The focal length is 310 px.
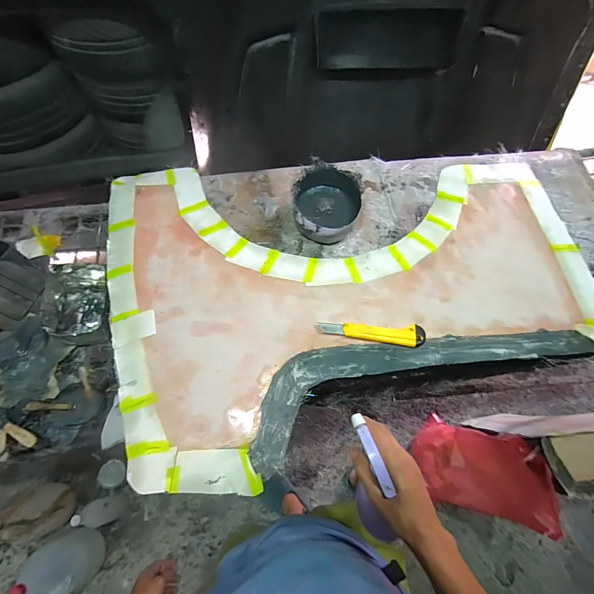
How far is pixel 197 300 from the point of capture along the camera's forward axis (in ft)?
1.875

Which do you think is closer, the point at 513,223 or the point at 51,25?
the point at 513,223

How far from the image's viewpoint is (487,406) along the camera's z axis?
1.362m

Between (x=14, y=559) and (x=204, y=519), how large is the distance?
0.651 metres

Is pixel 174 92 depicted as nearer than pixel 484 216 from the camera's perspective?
No

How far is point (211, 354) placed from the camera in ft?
1.738

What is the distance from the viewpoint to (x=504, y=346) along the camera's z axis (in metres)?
0.558

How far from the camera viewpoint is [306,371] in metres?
0.536

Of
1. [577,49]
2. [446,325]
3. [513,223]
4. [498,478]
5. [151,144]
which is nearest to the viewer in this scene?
[446,325]

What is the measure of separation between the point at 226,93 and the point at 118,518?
5.496 ft

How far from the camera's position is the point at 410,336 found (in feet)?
1.807

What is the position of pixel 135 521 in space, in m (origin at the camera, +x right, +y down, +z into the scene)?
(-0.592, 0.822, 1.151)

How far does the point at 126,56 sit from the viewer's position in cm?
131.2

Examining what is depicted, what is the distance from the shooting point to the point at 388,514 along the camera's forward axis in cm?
35.9

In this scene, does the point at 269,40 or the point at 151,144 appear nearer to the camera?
the point at 269,40

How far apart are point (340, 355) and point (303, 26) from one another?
126.2cm

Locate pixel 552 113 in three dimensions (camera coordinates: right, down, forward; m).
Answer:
(1.076, -0.775, 1.324)

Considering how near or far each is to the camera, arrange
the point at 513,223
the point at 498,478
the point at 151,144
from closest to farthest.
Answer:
1. the point at 513,223
2. the point at 498,478
3. the point at 151,144

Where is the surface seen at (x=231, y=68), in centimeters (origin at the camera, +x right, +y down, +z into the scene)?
(-25.3, -88.5, 121.6)

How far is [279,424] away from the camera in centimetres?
50.2

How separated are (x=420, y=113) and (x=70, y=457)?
2.055 metres

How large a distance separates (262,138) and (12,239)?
103.2 centimetres

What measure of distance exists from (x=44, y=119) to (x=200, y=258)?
153.5cm
